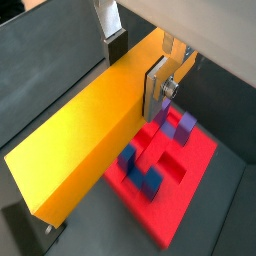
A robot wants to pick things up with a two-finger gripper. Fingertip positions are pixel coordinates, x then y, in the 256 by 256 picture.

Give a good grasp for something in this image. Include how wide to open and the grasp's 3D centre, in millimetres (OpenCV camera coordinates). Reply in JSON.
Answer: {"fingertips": [[141, 174], [161, 196]], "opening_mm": 52, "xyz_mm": [54, 90, 326]}

